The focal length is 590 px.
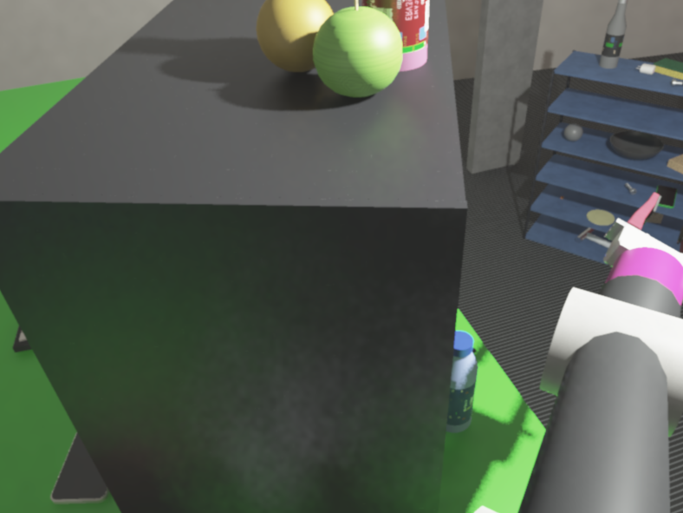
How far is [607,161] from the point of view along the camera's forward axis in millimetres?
2164

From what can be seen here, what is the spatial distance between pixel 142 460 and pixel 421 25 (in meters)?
0.45

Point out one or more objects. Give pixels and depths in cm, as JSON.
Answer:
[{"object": "ball", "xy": [291, 29], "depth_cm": 46.0}]

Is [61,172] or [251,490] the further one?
[251,490]

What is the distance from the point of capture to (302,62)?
479 mm

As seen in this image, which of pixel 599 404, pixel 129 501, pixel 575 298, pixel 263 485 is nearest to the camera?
pixel 599 404

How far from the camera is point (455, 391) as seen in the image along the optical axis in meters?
0.70

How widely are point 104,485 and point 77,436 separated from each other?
0.301 ft

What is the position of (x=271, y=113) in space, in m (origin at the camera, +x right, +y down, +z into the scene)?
(-0.052, -0.108, 0.446)

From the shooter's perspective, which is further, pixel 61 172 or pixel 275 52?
pixel 275 52

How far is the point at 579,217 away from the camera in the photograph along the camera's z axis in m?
2.40

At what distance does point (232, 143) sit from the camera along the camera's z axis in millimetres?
411

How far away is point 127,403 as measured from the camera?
0.48 meters

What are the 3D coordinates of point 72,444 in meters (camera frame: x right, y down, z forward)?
(-0.345, 0.241, 0.760)

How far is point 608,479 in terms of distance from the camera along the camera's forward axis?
0.26 metres

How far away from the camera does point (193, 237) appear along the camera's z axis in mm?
368

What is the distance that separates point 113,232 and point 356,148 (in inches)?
6.48

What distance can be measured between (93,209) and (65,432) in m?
0.54
